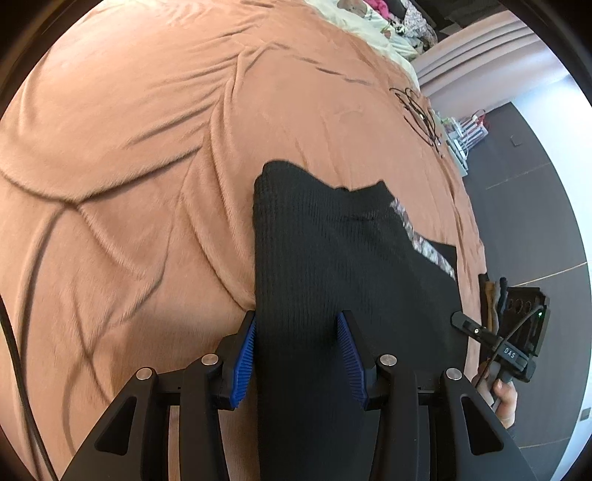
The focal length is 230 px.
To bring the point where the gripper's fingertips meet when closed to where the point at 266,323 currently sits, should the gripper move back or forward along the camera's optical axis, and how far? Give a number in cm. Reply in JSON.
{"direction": "back", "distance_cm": 2.7}

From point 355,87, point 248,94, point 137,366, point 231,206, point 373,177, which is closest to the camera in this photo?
point 137,366

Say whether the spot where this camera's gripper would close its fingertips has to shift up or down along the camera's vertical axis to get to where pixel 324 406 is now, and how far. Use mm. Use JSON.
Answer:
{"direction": "down", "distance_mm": 47}

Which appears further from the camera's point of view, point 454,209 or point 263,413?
point 454,209

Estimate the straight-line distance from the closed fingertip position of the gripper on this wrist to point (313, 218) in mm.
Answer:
58

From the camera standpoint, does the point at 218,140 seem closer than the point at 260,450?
No

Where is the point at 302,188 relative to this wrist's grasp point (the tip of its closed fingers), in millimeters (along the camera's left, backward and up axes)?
(-3, -2, 76)

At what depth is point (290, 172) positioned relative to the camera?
0.427 ft

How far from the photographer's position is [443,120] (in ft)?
3.467

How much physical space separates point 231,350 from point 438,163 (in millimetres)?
593

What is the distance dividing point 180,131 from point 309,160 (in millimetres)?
101

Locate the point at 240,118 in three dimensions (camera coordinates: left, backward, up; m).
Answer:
(0.042, -0.142, 0.101)

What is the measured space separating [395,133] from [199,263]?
0.379m

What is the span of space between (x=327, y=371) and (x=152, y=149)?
15.5 centimetres

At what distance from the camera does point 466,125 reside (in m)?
1.045

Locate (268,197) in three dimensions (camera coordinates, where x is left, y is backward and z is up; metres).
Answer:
(0.016, -0.120, 0.033)

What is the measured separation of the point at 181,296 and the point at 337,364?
3.44 inches

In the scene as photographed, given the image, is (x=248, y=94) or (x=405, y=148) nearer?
(x=248, y=94)

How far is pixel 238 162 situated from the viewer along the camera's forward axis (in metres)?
0.130

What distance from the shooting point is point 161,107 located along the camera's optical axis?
4.18 inches

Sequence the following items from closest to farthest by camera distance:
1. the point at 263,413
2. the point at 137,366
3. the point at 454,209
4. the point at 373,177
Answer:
the point at 137,366 → the point at 263,413 → the point at 373,177 → the point at 454,209

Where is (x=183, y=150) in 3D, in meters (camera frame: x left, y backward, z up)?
(0.066, -0.110, 0.062)

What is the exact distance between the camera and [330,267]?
0.130 m

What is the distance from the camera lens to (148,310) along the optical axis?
0.083 m

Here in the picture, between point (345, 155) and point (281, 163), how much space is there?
0.106 meters

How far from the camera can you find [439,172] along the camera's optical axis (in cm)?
43.2

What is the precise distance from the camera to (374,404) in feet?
0.194
